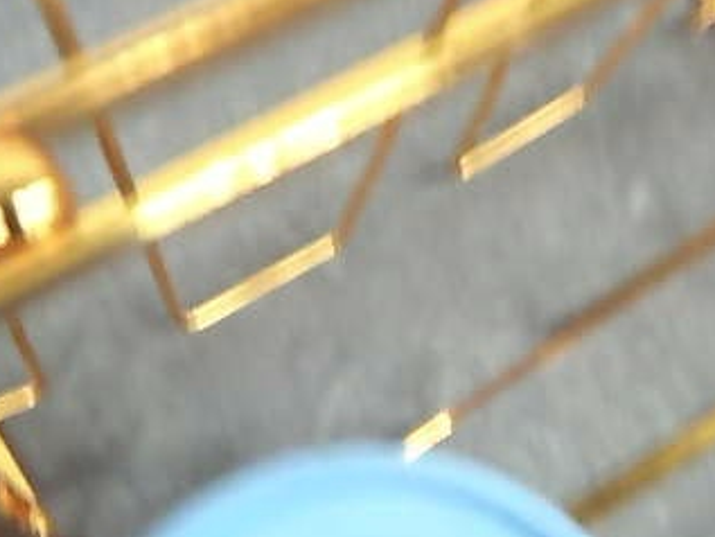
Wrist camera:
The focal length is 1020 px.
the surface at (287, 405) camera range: 9.7 inches
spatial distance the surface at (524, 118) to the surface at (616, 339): 2.6 inches
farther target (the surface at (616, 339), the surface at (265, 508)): the surface at (616, 339)
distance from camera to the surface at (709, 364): 10.5 inches
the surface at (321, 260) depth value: 10.3 inches
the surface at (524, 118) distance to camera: 11.2 inches
